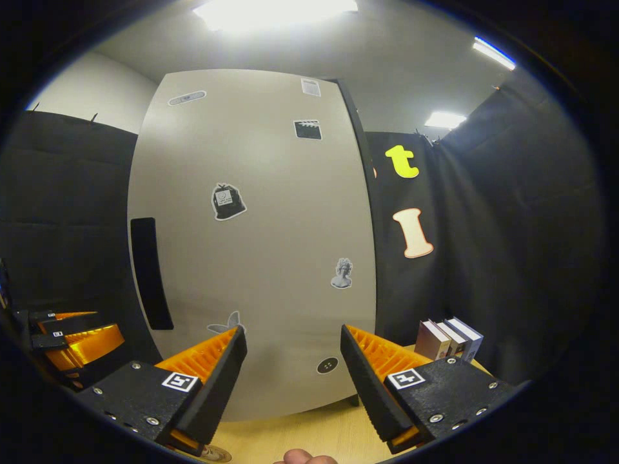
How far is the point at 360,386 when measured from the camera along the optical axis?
81 millimetres

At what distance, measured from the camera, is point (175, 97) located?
0.176m

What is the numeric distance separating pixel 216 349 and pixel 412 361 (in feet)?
0.362

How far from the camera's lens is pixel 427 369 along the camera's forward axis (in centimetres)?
6.4

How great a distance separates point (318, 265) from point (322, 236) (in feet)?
0.153

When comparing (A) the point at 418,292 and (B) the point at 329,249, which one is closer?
(B) the point at 329,249

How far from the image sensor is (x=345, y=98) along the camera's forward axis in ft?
1.114

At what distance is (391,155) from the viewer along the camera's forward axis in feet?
3.959

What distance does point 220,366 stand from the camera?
2.97 inches

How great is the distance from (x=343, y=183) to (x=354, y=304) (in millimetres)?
216

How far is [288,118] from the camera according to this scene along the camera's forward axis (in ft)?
0.901

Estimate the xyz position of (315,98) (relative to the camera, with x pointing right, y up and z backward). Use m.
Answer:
(0.018, 0.281, -0.308)

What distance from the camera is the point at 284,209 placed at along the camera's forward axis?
26.1 centimetres

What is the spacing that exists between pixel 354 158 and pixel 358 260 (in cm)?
19.3

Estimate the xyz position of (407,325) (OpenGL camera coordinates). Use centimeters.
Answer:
(49.3, -51.5, -84.1)

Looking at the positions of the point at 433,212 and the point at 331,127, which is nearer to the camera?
the point at 331,127

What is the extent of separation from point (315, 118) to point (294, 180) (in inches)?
5.64

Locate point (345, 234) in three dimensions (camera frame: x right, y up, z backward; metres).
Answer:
(0.053, -0.004, -0.304)

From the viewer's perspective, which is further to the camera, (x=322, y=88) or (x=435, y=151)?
(x=435, y=151)

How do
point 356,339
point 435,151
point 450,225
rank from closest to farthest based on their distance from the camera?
1. point 356,339
2. point 450,225
3. point 435,151

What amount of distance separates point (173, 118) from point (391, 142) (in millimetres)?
1411

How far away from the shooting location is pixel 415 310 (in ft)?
2.836

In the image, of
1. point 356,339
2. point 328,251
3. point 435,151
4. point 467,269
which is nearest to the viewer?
point 356,339
